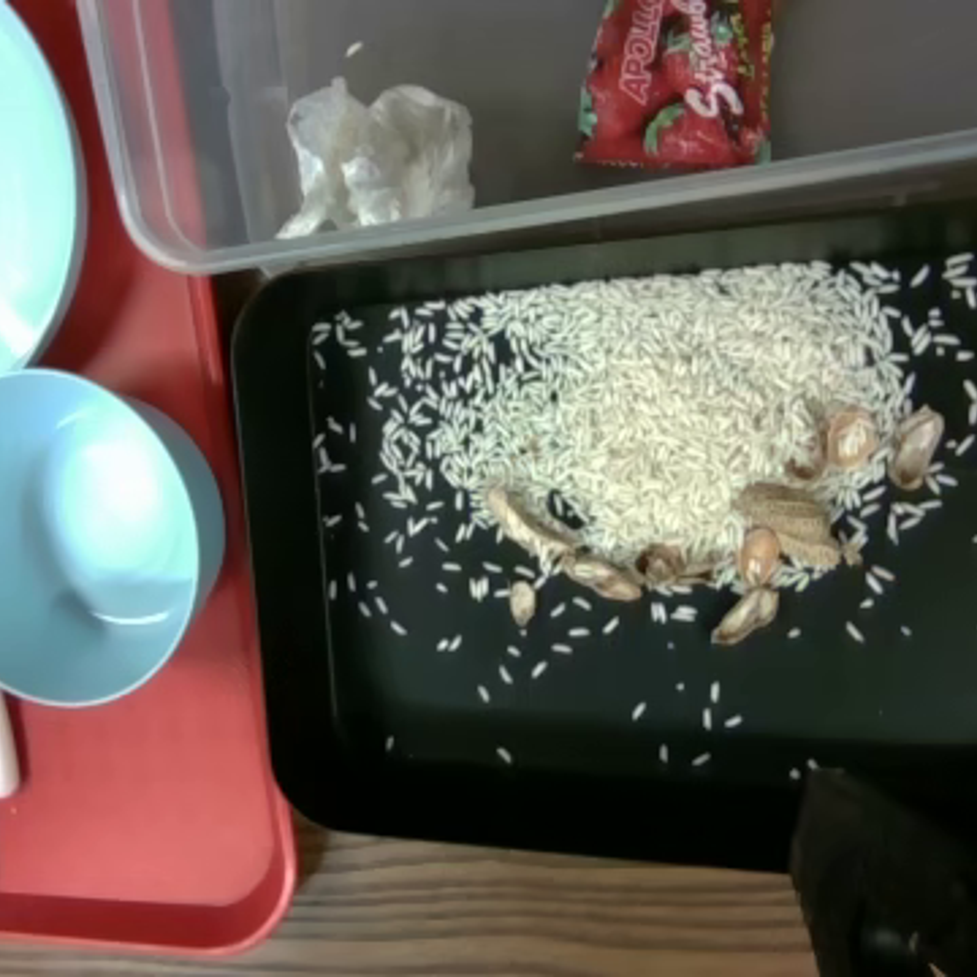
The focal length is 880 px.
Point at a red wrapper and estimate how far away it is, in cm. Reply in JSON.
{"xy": [674, 77], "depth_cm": 25.7}
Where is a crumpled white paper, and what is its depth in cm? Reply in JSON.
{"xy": [378, 142], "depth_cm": 22.2}
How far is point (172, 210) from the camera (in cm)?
22.7
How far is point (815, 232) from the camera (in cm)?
24.9
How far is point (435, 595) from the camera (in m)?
0.31
